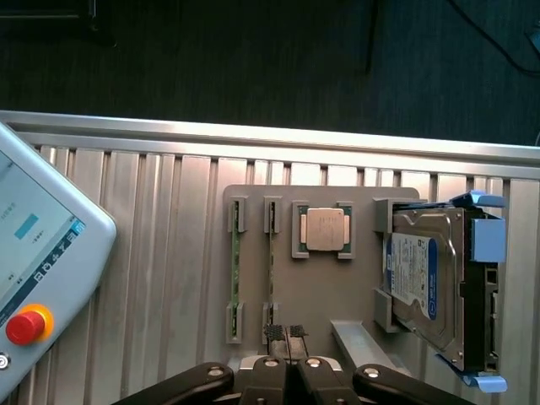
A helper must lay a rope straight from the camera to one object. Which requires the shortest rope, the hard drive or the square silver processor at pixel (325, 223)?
The hard drive

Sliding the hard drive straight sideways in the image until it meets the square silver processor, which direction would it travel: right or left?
Left

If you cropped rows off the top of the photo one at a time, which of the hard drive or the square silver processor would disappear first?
The square silver processor

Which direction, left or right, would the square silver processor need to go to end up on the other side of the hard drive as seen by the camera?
Right

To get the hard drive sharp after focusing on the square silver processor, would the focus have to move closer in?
Yes

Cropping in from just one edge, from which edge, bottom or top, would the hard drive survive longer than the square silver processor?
Top

